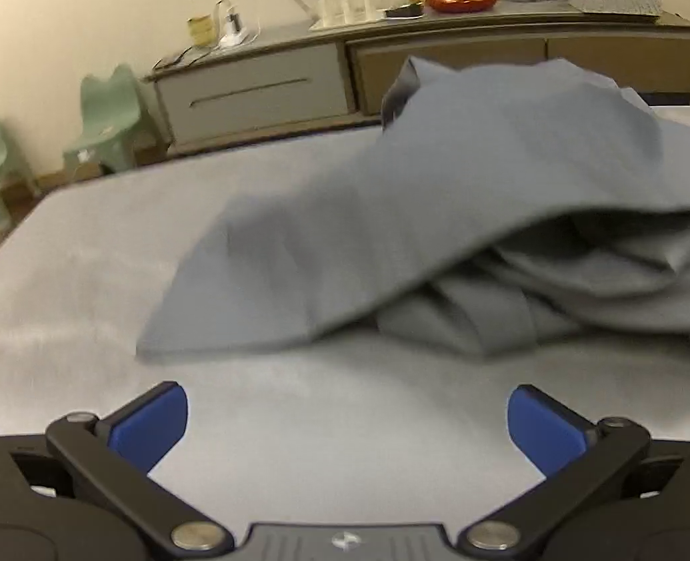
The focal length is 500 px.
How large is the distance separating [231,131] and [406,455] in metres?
1.52

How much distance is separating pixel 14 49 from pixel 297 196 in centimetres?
218.1

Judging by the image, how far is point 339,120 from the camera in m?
1.56

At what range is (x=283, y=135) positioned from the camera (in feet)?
5.27

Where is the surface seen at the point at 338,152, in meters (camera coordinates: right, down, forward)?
(-0.008, -0.155, 0.598)

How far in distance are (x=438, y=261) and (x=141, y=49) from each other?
192.6cm

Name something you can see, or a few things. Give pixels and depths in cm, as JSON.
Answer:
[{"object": "crumpled grey garment", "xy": [478, 222], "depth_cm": 25.1}, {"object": "grey marble table", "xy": [78, 302], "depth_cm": 44.2}, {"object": "long sideboard", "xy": [467, 51], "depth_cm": 138.5}]

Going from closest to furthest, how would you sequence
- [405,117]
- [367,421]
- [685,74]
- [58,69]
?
[367,421] → [405,117] → [685,74] → [58,69]

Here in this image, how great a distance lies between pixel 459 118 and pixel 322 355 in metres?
0.18

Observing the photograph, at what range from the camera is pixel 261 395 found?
1.038 ft

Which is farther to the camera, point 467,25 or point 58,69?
point 58,69

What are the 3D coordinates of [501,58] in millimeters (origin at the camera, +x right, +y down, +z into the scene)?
(481, -683, 1388)

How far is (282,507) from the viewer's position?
24.8cm

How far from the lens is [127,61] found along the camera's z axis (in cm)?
175.8

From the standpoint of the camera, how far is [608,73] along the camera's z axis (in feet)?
4.48

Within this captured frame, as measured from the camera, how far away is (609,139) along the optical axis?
0.27 m

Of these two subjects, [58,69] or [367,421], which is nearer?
[367,421]

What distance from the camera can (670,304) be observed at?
0.24 m
